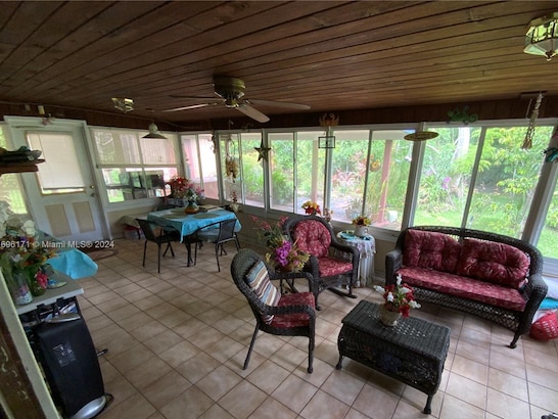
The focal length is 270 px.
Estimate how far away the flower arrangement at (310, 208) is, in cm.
381.6
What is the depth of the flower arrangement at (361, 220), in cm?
354.3
